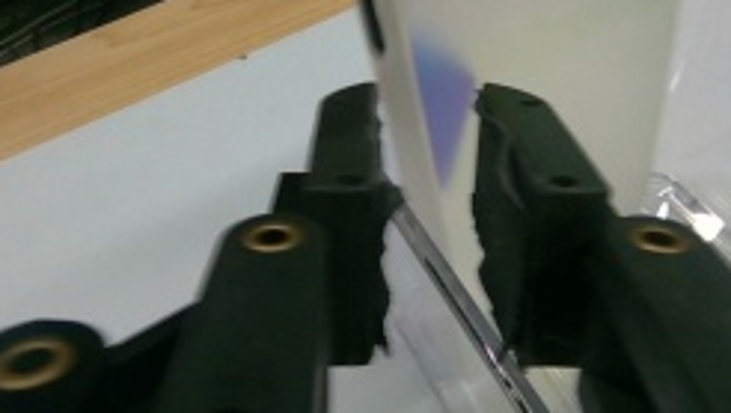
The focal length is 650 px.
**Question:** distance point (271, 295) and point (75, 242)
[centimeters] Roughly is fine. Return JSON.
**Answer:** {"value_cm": 17}

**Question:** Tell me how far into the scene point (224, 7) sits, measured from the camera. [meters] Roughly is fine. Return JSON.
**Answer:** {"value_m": 0.32}

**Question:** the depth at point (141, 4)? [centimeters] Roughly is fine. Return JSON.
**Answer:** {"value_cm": 158}

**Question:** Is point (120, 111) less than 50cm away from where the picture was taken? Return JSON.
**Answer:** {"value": true}

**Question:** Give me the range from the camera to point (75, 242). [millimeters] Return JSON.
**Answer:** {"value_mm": 213}

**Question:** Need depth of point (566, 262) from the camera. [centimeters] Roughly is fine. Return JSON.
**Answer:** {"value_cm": 8}

